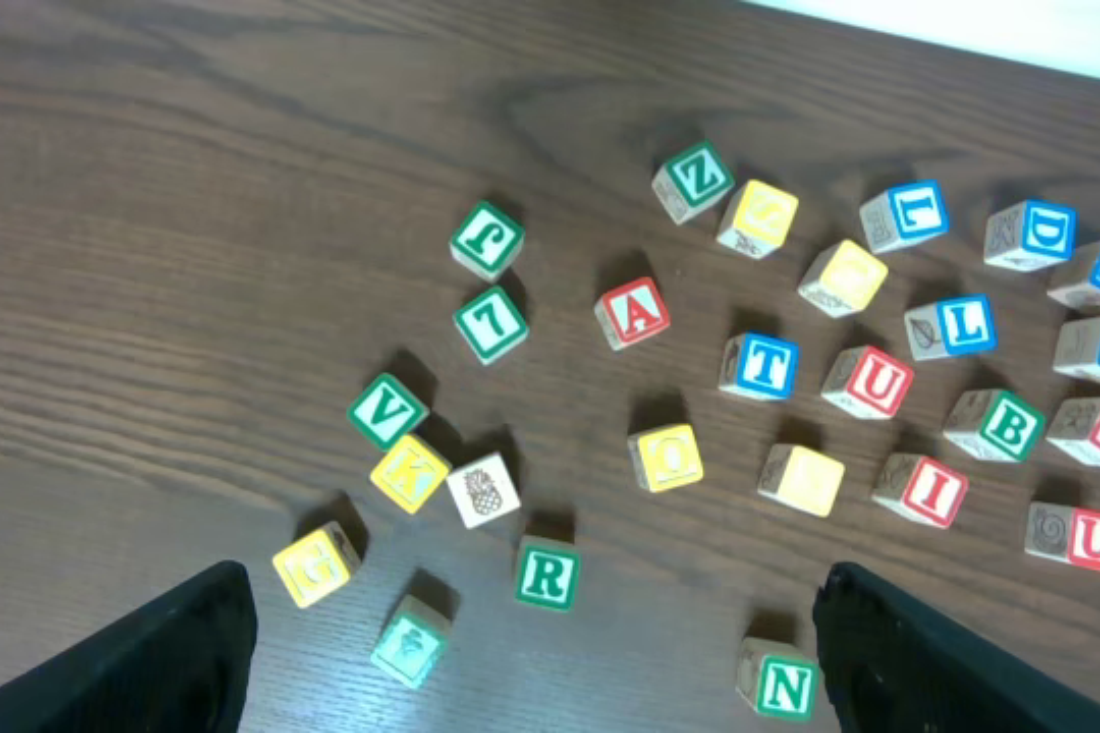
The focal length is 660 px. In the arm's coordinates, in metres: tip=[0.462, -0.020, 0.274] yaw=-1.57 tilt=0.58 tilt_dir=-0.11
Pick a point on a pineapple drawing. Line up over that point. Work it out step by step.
Pineapple drawing: pixel (487, 499)
Going straight down, the gripper lands at: (491, 488)
Offset right in the picture ~ -0.002 m
Offset up in the picture ~ -0.006 m
Picture right, in the arm's axes = (cos(yaw), sin(yaw)) = (cos(-1.57), sin(-1.57)) = (0.001, -1.000)
Picture up, in the arm's axes = (-sin(yaw), cos(yaw)) = (1.000, 0.001)
Move = offset right * picture right + offset up * picture up = -0.002 * (0.001, -1.000) + (-0.006) * (1.000, 0.001) = (-0.006, 0.002) m
Goal = tip + move = (0.462, -0.020) + (-0.006, 0.002) = (0.456, -0.018) m
Distance to move = sqrt((-0.006)**2 + 0.002**2) = 0.006 m
Lined up to begin with (within 0.02 m)? 0.006 < 0.02, so yes
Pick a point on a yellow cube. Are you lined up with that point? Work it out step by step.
Yellow cube: pixel (410, 471)
Going straight down, the gripper lands at: (491, 488)
Offset right in the picture ~ -0.042 m
Offset up in the picture ~ 0.009 m
Picture right, in the arm's axes = (cos(yaw), sin(yaw)) = (cos(-1.57), sin(-1.57)) = (0.001, -1.000)
Picture up, in the arm's axes = (-sin(yaw), cos(yaw)) = (1.000, 0.001)
Move = offset right * picture right + offset up * picture up = -0.042 * (0.001, -1.000) + 0.009 * (1.000, 0.001) = (0.009, 0.042) m
Goal = tip + move = (0.462, -0.020) + (0.009, 0.042) = (0.471, 0.022) m
Distance to move = sqrt(0.009**2 + 0.042**2) = 0.043 m
Lined up (within 0.02 m)? 0.043 >= 0.02, so no
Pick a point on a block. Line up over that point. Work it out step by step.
Block: pixel (995, 426)
Going straight down, the gripper lands at: (491, 488)
Offset right in the picture ~ 0.274 m
Offset up in the picture ~ 0.034 m
Picture right, in the arm's axes = (cos(yaw), sin(yaw)) = (cos(-1.57), sin(-1.57)) = (0.001, -1.000)
Picture up, in the arm's axes = (-sin(yaw), cos(yaw)) = (1.000, 0.001)
Move = offset right * picture right + offset up * picture up = 0.274 * (0.001, -1.000) + 0.034 * (1.000, 0.001) = (0.034, -0.274) m
Goal = tip + move = (0.462, -0.020) + (0.034, -0.274) = (0.496, -0.294) m
Distance to move = sqrt(0.034**2 + (-0.274)**2) = 0.276 m
Lined up to begin with (within 0.02 m)? 0.276 >= 0.02, so no
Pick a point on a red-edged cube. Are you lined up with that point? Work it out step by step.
Red-edged cube: pixel (632, 312)
Going straight down, the gripper lands at: (491, 488)
Offset right in the picture ~ 0.074 m
Offset up in the picture ~ 0.094 m
Picture right, in the arm's axes = (cos(yaw), sin(yaw)) = (cos(-1.57), sin(-1.57)) = (0.001, -1.000)
Picture up, in the arm's axes = (-sin(yaw), cos(yaw)) = (1.000, 0.001)
Move = offset right * picture right + offset up * picture up = 0.074 * (0.001, -1.000) + 0.094 * (1.000, 0.001) = (0.094, -0.074) m
Goal = tip + move = (0.462, -0.020) + (0.094, -0.074) = (0.556, -0.094) m
Distance to move = sqrt(0.094**2 + (-0.074)**2) = 0.120 m
Lined up (within 0.02 m)? 0.120 >= 0.02, so no
